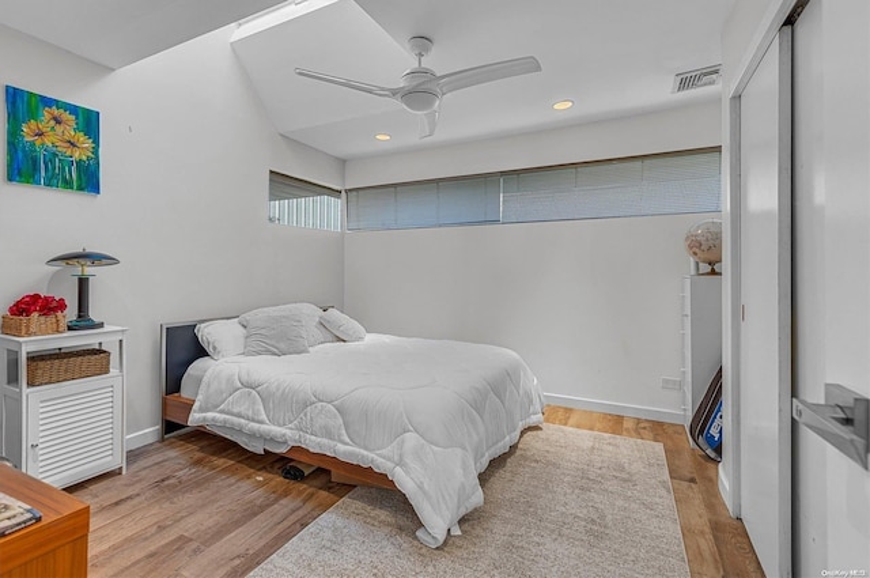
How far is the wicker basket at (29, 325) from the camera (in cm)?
223.0
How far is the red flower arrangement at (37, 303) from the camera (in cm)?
230.1
